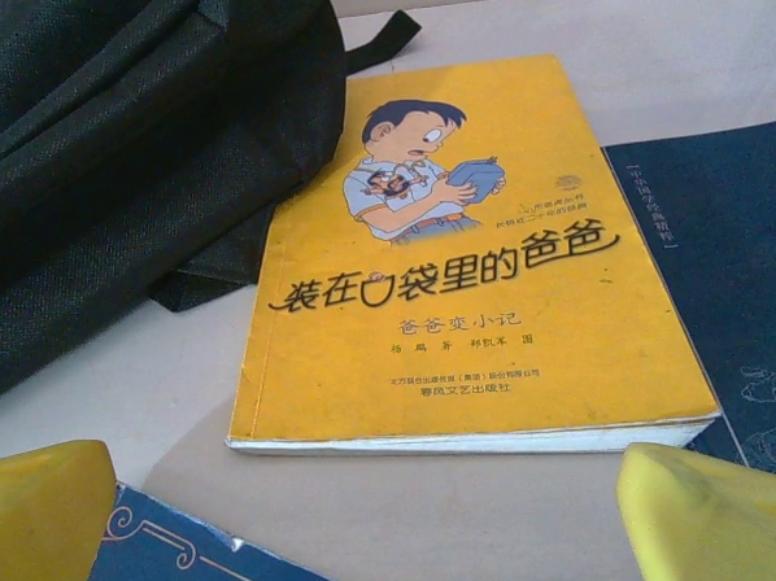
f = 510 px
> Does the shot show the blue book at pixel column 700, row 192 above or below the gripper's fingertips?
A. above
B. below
A
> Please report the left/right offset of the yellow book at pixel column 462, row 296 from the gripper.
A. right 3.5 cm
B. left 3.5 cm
A
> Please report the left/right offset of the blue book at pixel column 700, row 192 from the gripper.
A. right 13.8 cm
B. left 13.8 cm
A
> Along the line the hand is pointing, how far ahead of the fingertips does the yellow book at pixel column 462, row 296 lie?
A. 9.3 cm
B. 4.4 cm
A
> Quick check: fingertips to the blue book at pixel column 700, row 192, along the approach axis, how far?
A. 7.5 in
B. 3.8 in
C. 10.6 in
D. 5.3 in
D
